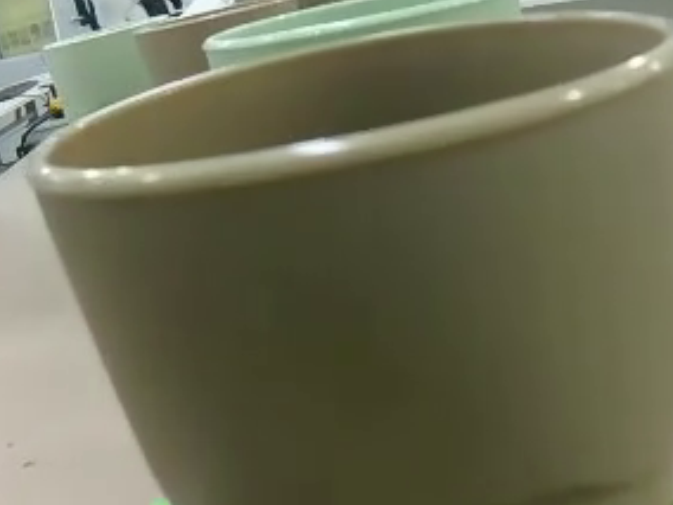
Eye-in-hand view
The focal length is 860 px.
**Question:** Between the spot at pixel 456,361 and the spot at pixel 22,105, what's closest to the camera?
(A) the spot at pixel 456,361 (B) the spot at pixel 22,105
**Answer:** A

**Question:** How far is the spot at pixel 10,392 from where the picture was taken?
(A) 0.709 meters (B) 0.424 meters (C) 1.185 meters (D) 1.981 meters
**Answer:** B

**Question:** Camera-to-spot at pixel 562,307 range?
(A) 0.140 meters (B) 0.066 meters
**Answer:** B

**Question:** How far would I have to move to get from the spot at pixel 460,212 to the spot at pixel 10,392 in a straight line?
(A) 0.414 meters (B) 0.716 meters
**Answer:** A

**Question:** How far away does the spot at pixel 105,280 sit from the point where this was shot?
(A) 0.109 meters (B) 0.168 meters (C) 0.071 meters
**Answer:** C

